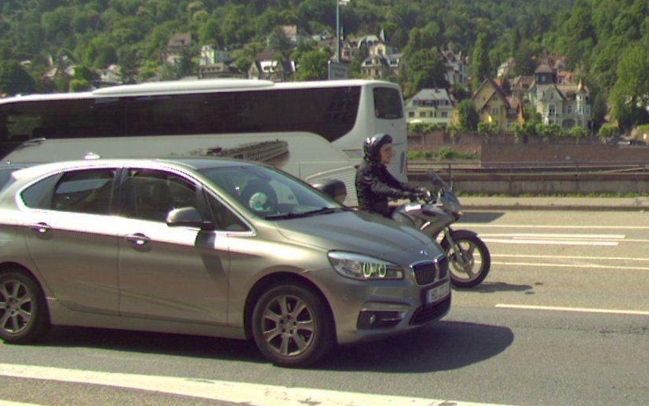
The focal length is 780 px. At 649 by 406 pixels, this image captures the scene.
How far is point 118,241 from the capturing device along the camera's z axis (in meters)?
6.53

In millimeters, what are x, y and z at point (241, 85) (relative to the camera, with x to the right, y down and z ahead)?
(-2099, -3002, 21012)

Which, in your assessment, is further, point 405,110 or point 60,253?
point 405,110

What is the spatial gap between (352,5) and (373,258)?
66.2ft

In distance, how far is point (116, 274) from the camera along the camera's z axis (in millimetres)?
6653

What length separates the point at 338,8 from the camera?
25.2 m

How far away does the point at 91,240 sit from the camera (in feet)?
21.7

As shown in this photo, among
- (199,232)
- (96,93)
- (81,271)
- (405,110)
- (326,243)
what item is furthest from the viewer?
(96,93)

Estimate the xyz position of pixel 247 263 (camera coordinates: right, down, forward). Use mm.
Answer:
(-535, 426, 5933)

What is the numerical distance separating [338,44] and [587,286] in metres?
17.6

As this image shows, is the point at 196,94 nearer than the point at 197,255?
No

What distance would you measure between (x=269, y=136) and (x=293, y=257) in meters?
15.0

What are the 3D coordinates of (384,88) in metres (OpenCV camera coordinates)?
(1.56, -2.89, 20.30)

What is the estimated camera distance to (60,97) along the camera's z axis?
23.5 meters

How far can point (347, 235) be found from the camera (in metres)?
5.98

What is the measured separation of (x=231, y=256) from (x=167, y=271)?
558 mm

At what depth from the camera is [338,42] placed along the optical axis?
2520 cm

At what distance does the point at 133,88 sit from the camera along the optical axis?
73.4 feet

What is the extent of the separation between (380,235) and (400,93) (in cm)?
1582

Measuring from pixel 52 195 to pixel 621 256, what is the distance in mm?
8314

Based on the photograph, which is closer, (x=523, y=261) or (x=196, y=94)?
(x=523, y=261)

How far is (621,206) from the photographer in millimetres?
20211

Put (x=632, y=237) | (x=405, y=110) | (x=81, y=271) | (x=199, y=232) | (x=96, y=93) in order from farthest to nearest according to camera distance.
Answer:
(x=96, y=93) > (x=405, y=110) > (x=632, y=237) > (x=81, y=271) > (x=199, y=232)
